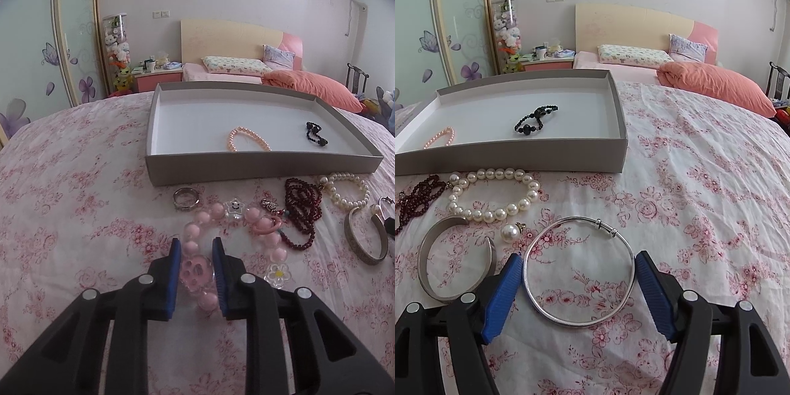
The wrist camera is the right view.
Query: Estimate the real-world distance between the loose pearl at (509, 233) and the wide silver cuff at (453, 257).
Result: 49 mm
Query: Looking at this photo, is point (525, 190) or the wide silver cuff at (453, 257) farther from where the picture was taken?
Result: Point (525, 190)
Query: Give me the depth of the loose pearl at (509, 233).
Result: 123 mm
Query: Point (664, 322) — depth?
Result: 69 mm
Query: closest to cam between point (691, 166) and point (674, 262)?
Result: Point (674, 262)
